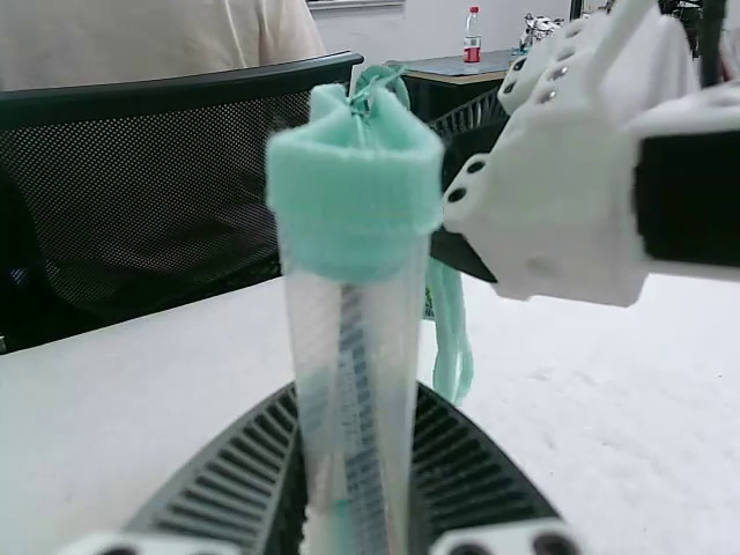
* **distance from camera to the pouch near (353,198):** 0.08 metres
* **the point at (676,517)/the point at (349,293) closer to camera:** the point at (349,293)
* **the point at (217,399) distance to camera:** 0.33 metres
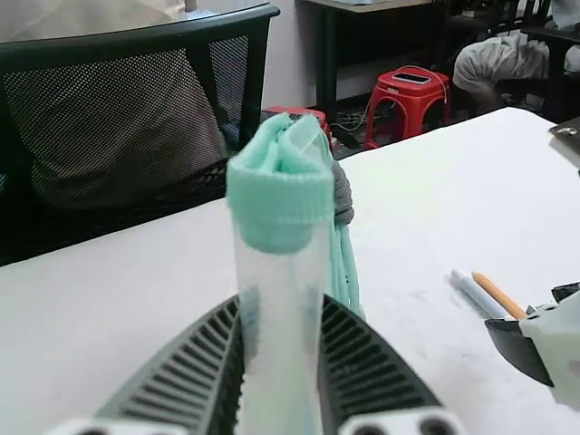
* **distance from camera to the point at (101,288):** 0.37 metres
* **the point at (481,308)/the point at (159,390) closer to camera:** the point at (159,390)
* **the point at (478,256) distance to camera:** 0.40 metres
